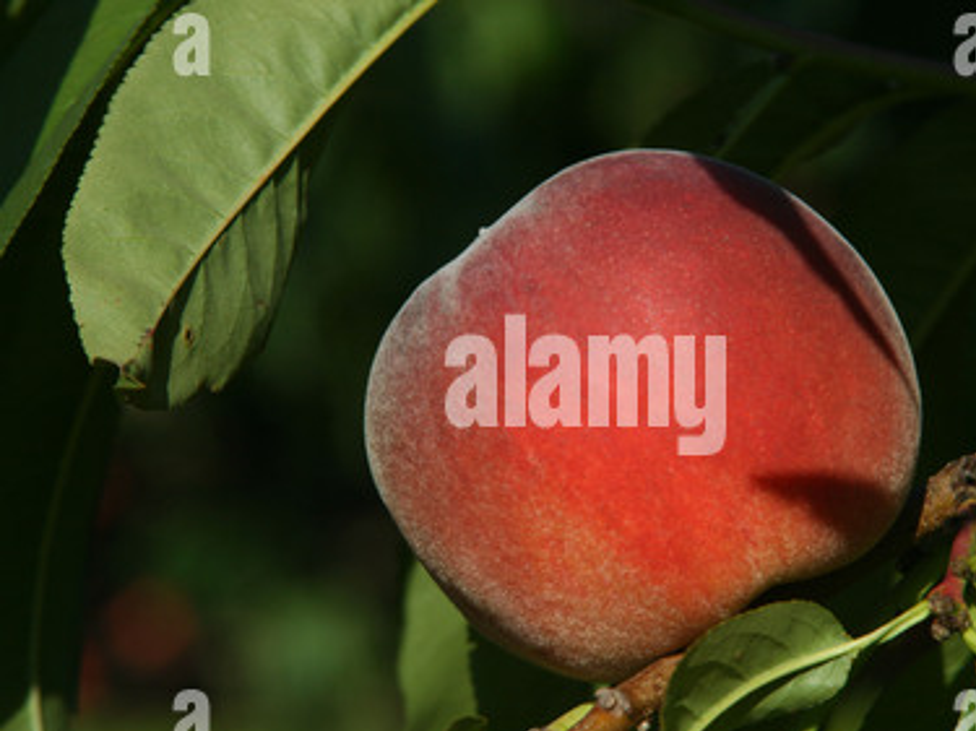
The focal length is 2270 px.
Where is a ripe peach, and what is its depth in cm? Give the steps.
Location: (641, 412)
Edge pixels: (396, 516), (886, 297)
Size in pixels = √((886 − 396)² + (516 − 297)²) = 537 px
Physical size ≈ 7.0 cm
Distance from the camera = focal length × physical size ÷ size in pixels = 2270 × 7.0 ÷ 537 = 29.6 cm
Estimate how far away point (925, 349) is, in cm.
38.0
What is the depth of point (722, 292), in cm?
29.7
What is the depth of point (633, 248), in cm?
29.9
